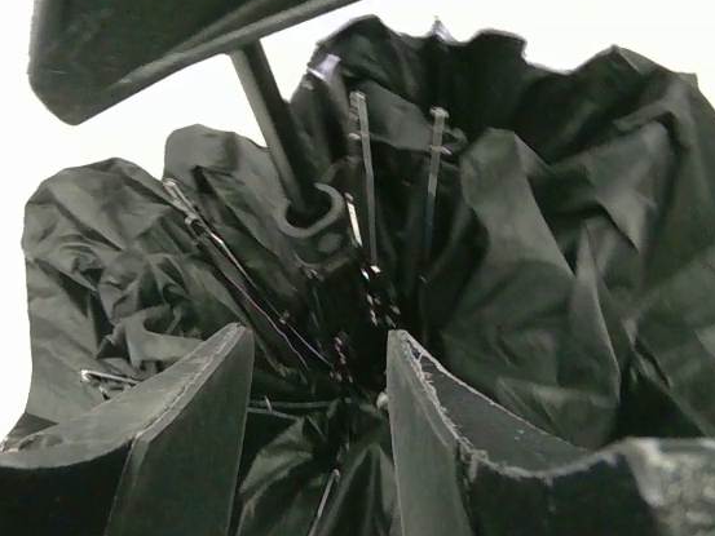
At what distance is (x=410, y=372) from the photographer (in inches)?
4.27

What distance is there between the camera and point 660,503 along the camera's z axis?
3.1cm

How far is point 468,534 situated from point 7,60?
65.5cm

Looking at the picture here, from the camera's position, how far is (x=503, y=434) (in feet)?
0.257

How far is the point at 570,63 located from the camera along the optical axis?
0.553 m

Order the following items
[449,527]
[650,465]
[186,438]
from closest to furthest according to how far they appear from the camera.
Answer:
[650,465]
[449,527]
[186,438]

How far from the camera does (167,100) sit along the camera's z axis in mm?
565

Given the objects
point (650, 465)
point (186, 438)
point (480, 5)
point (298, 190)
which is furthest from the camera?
point (480, 5)

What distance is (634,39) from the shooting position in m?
0.566

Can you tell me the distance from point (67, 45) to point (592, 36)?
58.9cm

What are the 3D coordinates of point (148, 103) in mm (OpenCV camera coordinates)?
(-215, -168, 565)

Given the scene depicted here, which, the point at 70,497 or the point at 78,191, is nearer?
the point at 70,497

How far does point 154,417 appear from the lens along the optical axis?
0.082 meters

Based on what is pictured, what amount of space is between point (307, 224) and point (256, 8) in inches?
2.80

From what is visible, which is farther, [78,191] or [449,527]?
[78,191]

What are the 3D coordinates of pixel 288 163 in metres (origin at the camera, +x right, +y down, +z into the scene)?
(-0.019, -0.028, 0.152)

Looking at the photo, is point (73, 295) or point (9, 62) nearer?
point (73, 295)

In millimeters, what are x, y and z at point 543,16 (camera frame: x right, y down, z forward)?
(198, -268, 604)

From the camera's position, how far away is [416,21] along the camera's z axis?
0.619 meters

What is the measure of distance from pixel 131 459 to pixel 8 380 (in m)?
0.419

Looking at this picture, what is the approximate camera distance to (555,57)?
0.562m

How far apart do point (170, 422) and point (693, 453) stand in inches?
2.68
